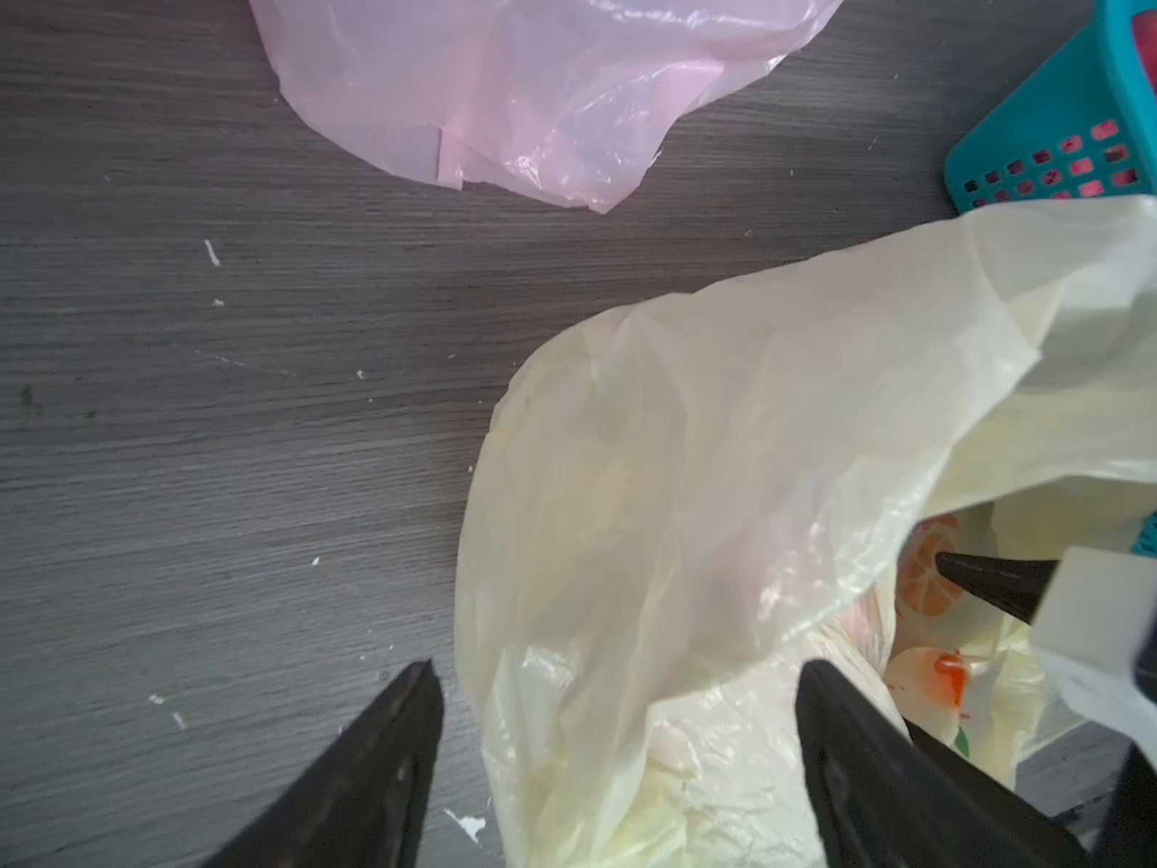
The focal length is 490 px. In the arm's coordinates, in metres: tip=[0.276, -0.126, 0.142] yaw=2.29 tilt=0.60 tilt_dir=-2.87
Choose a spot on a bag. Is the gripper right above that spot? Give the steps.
Bag: pixel (532, 98)
Spot straight below the gripper: (525, 560)
Offset right in the picture ≈ -0.006 m
Offset up in the picture ≈ 0.163 m
Picture right, in the arm's axes = (cos(yaw), sin(yaw)) = (cos(2.29), sin(2.29)) = (-0.659, 0.752)
Picture up, in the arm's axes = (-sin(yaw), cos(yaw)) = (-0.752, -0.659)
Move = offset right × picture right + offset up × picture up = -0.006 × (-0.659, 0.752) + 0.163 × (-0.752, -0.659) = (-0.119, -0.112) m
Goal = tip + move = (0.276, -0.126) + (-0.119, -0.112) = (0.157, -0.238) m
Distance to move = √((-0.119)² + (-0.112)²) = 0.163 m
Lined up (within 0.02 m)? 0.163 ≥ 0.02, so no
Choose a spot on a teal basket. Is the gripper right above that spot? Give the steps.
Teal basket: pixel (1077, 137)
Spot straight below the gripper: (525, 560)
Offset right in the picture ≈ 0.232 m
Offset up in the picture ≈ 0.176 m
Picture right, in the arm's axes = (cos(yaw), sin(yaw)) = (cos(2.29), sin(2.29)) = (-0.659, 0.752)
Picture up, in the arm's axes = (-sin(yaw), cos(yaw)) = (-0.752, -0.659)
Move = offset right × picture right + offset up × picture up = 0.232 × (-0.659, 0.752) + 0.176 × (-0.752, -0.659) = (-0.285, 0.058) m
Goal = tip + move = (0.276, -0.126) + (-0.285, 0.058) = (-0.009, -0.068) m
Distance to move = √((-0.285)² + 0.058²) = 0.291 m
Lined up (within 0.02 m)? 0.291 ≥ 0.02, so no
